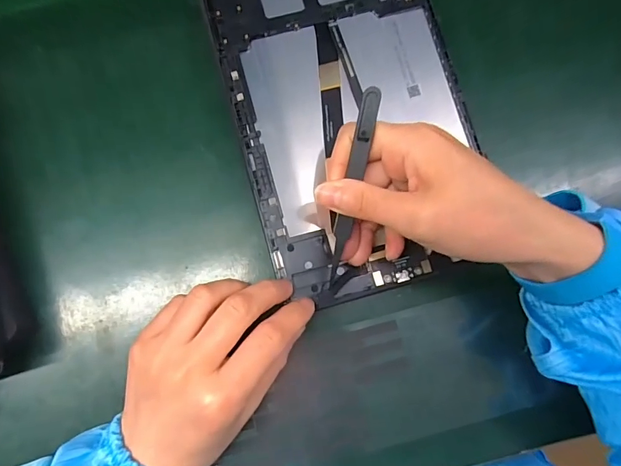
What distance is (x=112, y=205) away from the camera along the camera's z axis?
0.917 feet

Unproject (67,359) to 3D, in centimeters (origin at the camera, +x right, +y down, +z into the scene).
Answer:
(-16.4, 8.5, 26.0)

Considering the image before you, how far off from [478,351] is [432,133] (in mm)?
176

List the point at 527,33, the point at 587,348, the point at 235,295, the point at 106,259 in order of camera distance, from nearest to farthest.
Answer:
the point at 235,295
the point at 587,348
the point at 106,259
the point at 527,33

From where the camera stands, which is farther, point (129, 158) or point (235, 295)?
point (129, 158)

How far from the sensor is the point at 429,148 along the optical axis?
21.2 centimetres

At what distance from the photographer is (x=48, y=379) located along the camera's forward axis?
25.6cm

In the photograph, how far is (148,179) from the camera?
0.934 feet

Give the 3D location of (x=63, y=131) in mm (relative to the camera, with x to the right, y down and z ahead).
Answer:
(-180, -74, 280)

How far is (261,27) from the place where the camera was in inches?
11.03

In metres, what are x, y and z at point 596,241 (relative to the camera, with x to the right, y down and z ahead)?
(0.140, 0.004, 0.217)

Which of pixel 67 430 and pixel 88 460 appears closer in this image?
pixel 88 460

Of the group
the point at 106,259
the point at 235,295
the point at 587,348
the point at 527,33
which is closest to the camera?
the point at 235,295

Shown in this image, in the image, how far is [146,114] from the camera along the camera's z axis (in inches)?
11.33

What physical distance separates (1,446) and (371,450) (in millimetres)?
250

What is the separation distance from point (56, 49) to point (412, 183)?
281 mm

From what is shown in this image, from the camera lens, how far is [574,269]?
21.6cm

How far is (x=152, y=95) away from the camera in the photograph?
289mm

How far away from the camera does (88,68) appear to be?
0.29m

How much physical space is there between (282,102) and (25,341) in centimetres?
23.2

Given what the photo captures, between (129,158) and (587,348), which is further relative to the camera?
(129,158)

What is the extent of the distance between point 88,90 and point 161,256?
0.446 feet

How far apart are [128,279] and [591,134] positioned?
35.0cm
